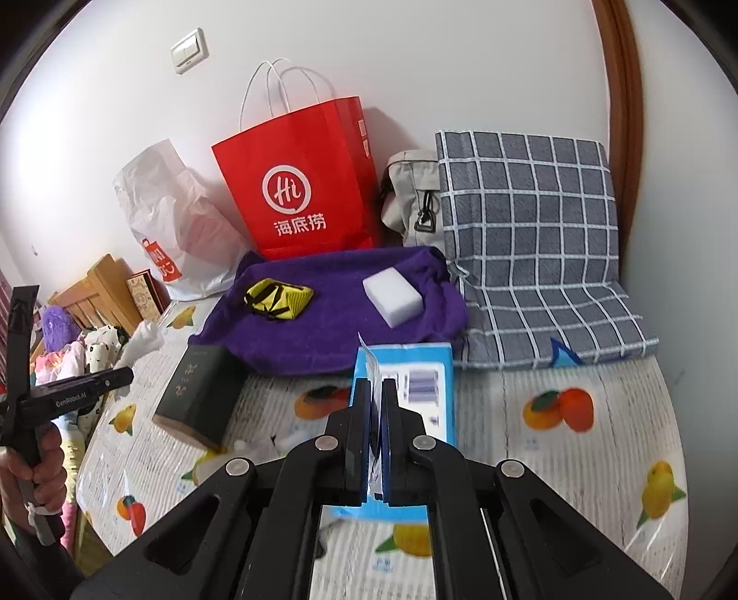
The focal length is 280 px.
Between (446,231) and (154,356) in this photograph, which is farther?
(154,356)

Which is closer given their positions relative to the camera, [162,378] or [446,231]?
[446,231]

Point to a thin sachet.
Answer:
(371, 369)

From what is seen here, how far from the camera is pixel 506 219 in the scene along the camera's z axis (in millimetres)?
317

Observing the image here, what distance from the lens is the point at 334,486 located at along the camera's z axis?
6.0 cm

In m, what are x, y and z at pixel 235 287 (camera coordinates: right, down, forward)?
(-0.242, -0.046, 0.450)

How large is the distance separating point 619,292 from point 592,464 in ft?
0.80

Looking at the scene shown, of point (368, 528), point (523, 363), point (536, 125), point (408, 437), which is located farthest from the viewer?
point (536, 125)

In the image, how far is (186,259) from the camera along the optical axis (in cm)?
41.8

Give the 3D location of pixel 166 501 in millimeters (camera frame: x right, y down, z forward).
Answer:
(-260, 233, 221)

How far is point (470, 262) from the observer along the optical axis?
1.144 feet

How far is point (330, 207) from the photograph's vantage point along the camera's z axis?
41.3 cm

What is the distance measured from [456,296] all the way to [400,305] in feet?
0.23

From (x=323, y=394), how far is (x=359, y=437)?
250 millimetres

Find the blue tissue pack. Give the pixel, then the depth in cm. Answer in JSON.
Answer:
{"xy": [426, 383], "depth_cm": 23.1}

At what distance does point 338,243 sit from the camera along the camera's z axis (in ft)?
1.50

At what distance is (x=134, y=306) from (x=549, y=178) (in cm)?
123.3

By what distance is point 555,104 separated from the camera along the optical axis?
323 millimetres

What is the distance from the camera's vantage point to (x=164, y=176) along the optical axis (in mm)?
331
